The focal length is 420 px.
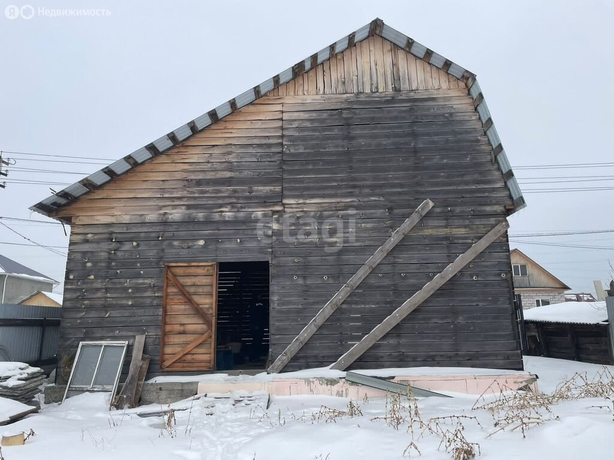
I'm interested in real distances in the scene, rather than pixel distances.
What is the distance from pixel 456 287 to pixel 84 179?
8.14 metres

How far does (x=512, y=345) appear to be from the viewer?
8.55 m

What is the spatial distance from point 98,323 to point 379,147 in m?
7.18

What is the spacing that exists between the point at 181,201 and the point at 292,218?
8.09 ft

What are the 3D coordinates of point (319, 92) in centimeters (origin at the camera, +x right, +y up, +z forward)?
(29, 323, 987)

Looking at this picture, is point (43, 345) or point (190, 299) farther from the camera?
point (43, 345)

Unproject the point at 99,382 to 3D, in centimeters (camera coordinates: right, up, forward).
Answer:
(-411, -303, 834)

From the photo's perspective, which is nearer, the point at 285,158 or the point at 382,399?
the point at 382,399

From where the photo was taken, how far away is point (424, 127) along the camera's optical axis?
31.4 feet

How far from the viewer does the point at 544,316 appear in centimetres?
1498

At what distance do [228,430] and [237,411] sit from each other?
3.58 feet

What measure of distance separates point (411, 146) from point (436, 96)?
4.57 feet

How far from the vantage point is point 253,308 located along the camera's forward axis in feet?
53.8

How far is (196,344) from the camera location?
28.9 feet

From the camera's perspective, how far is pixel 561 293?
3419 cm

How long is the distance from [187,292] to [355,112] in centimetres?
555

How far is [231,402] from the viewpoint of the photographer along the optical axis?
7559mm

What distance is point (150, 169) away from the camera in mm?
9383

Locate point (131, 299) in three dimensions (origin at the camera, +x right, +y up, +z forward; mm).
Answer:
(-3739, -1471, 8930)

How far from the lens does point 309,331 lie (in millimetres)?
8633
